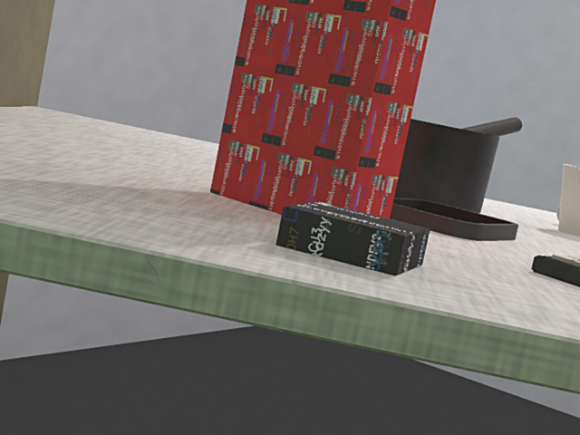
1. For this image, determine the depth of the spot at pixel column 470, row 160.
roughly 1.205m
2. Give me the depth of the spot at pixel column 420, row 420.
roughly 3.619m
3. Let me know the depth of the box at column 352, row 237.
roughly 0.662m
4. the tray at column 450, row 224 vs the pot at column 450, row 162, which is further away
the pot
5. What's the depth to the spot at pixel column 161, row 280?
roughly 0.575m
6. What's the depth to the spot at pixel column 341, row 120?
roughly 0.811m
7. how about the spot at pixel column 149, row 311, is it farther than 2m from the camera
yes
